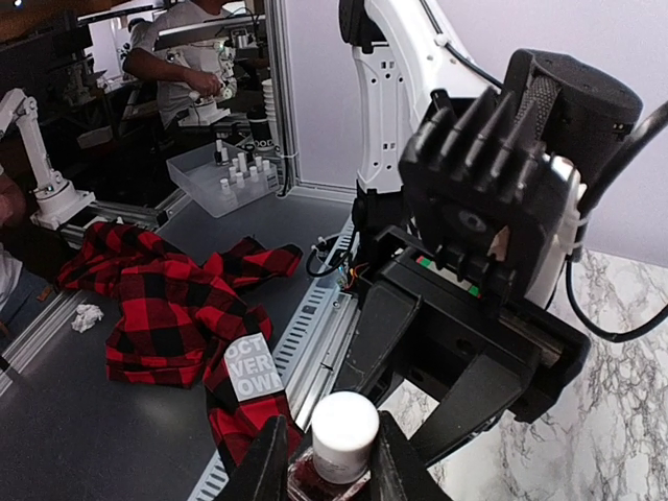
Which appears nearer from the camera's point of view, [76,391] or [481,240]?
[481,240]

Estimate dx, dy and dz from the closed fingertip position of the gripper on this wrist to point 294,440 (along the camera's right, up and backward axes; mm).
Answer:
(-31, -142, -232)

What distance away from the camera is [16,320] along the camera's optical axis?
499 mm

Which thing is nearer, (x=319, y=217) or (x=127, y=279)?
(x=127, y=279)

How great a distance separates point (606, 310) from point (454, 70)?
48.8cm

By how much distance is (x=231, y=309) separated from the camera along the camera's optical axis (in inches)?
17.70

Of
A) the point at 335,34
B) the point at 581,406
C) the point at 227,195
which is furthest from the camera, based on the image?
the point at 227,195

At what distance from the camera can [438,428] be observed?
0.329ft

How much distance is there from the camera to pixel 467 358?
0.402 feet

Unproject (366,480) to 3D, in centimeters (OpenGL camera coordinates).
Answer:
(1.2, -6.8, -9.0)

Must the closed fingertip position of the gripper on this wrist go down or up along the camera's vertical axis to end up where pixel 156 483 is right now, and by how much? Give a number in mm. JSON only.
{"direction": "down", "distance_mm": 210}

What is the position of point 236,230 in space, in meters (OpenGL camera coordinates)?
(-0.172, 0.034, -0.684)

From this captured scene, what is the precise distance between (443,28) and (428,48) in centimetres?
3.5

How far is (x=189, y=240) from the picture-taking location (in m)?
0.663

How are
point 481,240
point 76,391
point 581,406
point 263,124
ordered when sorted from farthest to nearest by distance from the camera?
1. point 263,124
2. point 76,391
3. point 581,406
4. point 481,240

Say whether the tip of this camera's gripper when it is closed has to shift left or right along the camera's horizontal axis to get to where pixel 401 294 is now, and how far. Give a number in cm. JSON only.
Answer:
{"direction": "right", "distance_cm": 2.6}

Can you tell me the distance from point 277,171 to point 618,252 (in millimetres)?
788

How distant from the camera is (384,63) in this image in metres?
0.377

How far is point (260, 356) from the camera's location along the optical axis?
375 millimetres

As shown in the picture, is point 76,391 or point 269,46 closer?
point 76,391

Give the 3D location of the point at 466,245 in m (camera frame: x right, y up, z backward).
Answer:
(0.035, 0.000, -0.085)

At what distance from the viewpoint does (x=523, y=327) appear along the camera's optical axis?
0.375ft

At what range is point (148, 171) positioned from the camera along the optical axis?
2710 millimetres

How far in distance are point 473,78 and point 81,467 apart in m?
0.575

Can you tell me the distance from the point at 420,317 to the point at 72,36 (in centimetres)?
345.5

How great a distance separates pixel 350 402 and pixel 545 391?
89mm

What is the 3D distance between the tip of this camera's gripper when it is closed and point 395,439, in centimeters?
2.4
